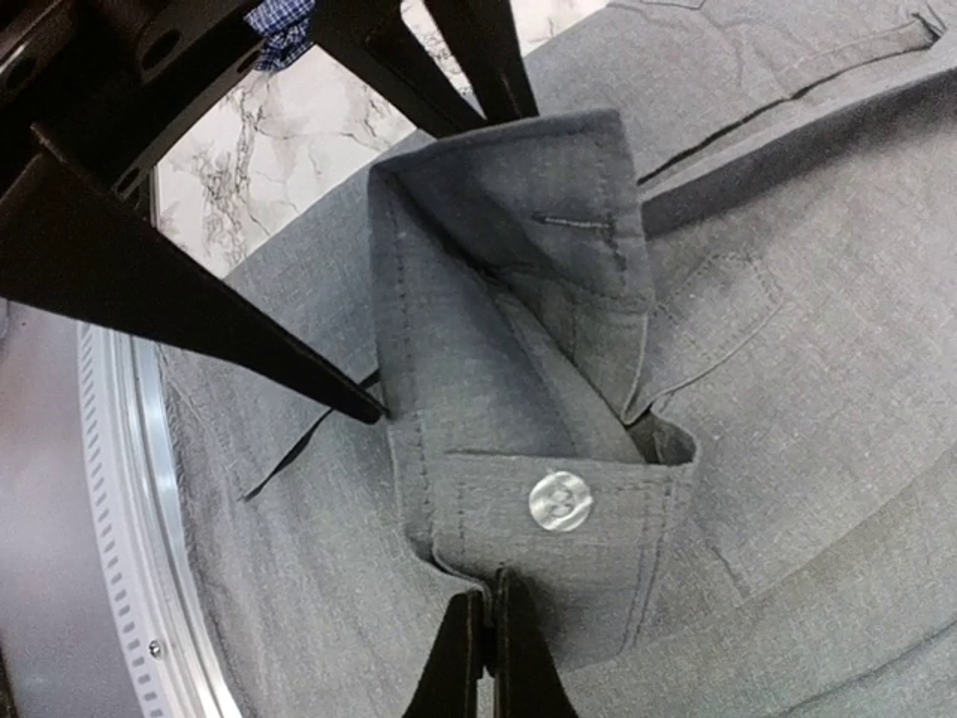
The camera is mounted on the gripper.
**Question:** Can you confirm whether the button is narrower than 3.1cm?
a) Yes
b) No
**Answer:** a

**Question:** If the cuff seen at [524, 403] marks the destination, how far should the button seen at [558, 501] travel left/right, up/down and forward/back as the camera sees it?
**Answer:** 0.5cm left / 1.8cm up / 1.4cm forward

